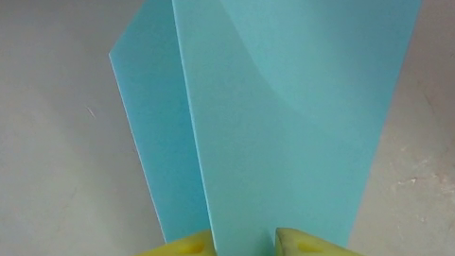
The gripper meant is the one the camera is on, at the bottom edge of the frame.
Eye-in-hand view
The TCP must translate sideways to align with the paper seen at (297, 1), by 1.8 cm to the right.
The fingertips would draw level with the paper seen at (297, 1) after a forward move of 8.1 cm.
